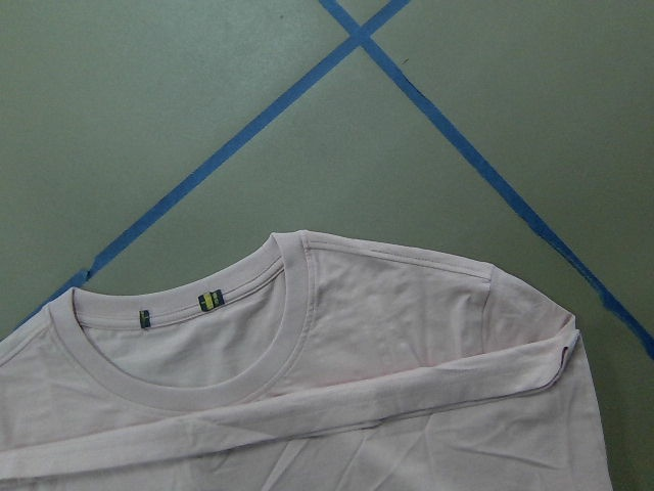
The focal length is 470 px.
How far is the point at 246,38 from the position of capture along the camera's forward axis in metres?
0.36

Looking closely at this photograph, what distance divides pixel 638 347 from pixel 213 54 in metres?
0.36

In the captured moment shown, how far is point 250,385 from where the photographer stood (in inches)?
12.91

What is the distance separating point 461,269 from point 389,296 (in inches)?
2.06

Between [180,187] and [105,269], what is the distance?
0.08 m

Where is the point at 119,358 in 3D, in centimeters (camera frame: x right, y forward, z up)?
(-14.9, 33.5, -8.1)

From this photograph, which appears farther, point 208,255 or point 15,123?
point 15,123

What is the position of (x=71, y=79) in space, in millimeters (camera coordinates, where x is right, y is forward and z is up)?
(-198, 364, 127)

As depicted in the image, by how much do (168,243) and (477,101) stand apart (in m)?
0.25

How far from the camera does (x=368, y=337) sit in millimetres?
327

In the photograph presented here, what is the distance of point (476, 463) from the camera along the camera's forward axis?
31.3cm

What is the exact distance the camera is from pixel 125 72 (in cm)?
36.1

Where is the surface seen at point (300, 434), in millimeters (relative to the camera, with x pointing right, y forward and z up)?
(-19, 322, -130)

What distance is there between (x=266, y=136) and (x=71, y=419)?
9.64 inches

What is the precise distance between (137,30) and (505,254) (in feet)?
1.06

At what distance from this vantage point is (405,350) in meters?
0.33

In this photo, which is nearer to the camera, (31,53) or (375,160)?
(375,160)

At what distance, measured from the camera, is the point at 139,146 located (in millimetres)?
353

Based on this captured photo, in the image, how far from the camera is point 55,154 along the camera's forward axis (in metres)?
0.36

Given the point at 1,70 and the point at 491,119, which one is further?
the point at 1,70

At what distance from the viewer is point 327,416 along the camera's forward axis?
32.2cm
